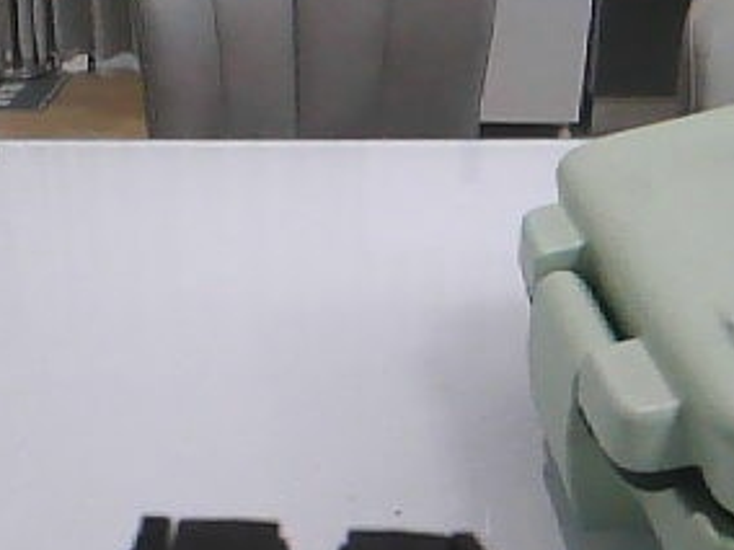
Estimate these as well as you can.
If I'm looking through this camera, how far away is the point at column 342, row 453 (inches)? ~20.3 in
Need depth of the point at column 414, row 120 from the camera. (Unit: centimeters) ~175.6 cm
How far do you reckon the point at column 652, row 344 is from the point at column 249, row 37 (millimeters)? ~1363 mm
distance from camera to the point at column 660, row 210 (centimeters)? ~47.8 cm
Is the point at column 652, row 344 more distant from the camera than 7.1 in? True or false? true
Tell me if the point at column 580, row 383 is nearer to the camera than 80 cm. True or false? true
